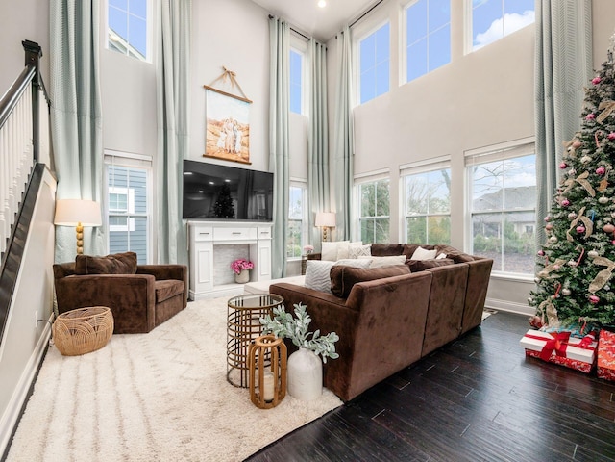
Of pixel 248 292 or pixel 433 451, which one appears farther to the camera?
pixel 248 292

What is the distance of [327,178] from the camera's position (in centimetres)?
636

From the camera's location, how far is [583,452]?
1398 mm

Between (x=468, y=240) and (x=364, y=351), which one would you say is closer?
(x=364, y=351)

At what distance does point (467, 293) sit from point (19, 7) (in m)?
5.98

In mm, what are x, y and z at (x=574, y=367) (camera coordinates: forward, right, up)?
(2227, 2097, -1069)

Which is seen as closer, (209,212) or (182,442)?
(182,442)

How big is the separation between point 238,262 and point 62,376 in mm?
3067

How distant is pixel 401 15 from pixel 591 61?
125 inches

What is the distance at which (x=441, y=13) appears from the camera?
4672 mm

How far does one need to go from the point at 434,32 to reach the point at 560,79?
228cm

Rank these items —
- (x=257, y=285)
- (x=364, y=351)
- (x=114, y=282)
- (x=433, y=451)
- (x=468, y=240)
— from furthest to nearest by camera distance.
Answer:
(x=468, y=240), (x=257, y=285), (x=114, y=282), (x=364, y=351), (x=433, y=451)

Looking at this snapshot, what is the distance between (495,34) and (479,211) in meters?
2.51

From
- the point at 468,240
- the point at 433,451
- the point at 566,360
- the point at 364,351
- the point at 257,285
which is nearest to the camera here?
the point at 433,451

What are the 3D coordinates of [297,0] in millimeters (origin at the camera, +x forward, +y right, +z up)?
(5289, -188, 4298)

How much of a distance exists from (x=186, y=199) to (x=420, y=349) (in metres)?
3.87

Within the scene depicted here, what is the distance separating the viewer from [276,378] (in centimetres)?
171

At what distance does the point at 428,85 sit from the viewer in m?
4.72

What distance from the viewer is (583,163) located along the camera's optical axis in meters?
2.66

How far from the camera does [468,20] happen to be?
170 inches

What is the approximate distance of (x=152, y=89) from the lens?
14.1 ft

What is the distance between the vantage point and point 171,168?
4309 millimetres

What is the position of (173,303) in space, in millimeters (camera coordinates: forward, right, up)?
(3439, -1628, -881)
